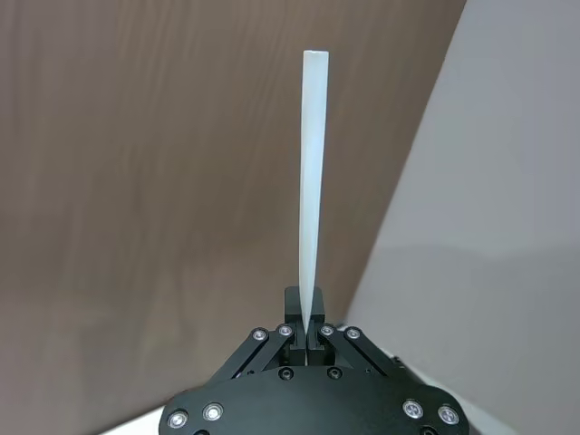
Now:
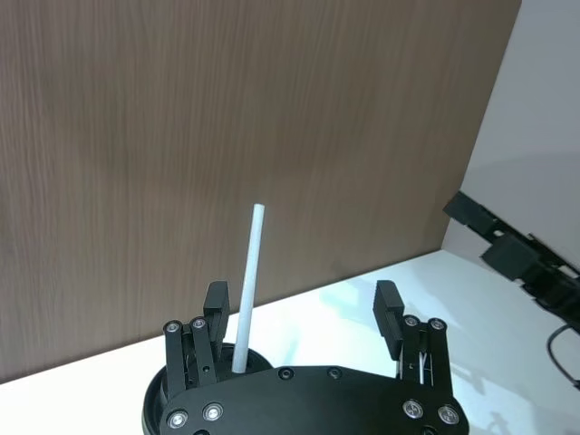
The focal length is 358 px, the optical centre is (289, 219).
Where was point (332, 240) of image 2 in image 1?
[236, 332]
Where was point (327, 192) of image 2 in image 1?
[235, 284]
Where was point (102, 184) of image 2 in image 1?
out of view
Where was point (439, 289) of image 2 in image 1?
hidden
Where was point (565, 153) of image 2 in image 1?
[455, 251]
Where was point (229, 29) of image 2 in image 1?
[137, 120]
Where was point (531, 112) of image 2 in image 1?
[430, 209]
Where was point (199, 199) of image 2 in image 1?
[77, 307]
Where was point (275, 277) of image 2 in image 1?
[168, 380]
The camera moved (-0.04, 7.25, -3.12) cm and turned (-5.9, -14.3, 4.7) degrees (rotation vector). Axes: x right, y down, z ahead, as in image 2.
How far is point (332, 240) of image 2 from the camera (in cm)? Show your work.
Same point in image 1: (236, 332)
Lens distortion: small
Corrected for the turn = (236, 332) rotated by (5.9, 14.3, -4.7) degrees = (334, 292)
Shift in y = 292 - 240 = 52 px
Pixels from centre = 292 - 219 = 73 px
Depth = (focal length · move down - pixels from centre · move ahead) / shift = (358 · 7.25 - 73 · (-3.12)) / 52 = (2595.5 - (-227.76)) / 52 = 2823.26 / 52 = 54.3 cm
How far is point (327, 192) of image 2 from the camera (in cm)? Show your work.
Same point in image 1: (235, 284)
Lens distortion: small
Corrected for the turn = (235, 284) rotated by (5.9, 14.3, -4.7) degrees = (329, 247)
Shift in y = 247 - 192 = 55 px
Pixels from centre = 247 - 219 = 28 px
Depth = (focal length · move down - pixels from centre · move ahead) / shift = (358 · 7.25 - 28 · (-3.12)) / 55 = (2595.5 - (-87.36)) / 55 = 2682.86 / 55 = 48.8 cm
